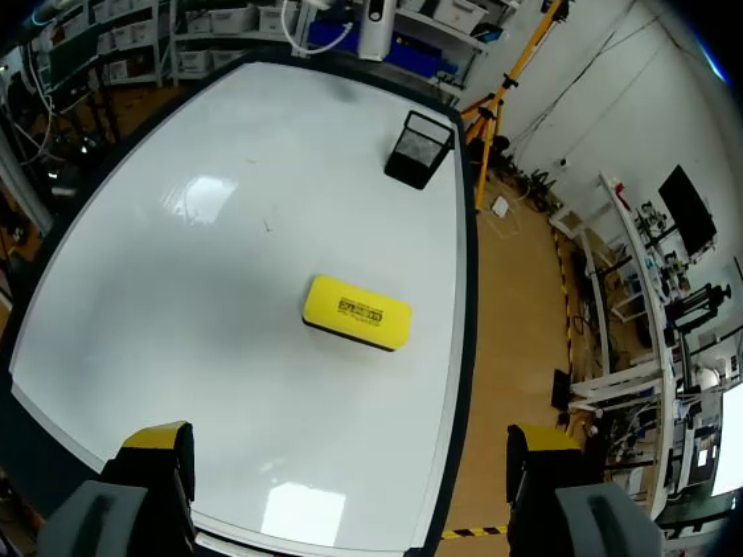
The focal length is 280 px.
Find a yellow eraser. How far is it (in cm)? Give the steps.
Position in the image: (341, 308)
Edge pixels: (307, 296), (409, 330)
Apparent size = √((409 - 307)² + (330 - 296)²) = 108 px
True size ≈ 10.9 cm
Distance = focal length × true size / apparent size = 280 × 10.9 / 108 = 28.3 cm
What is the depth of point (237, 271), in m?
0.29
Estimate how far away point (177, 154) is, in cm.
33.2
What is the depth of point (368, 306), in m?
0.28
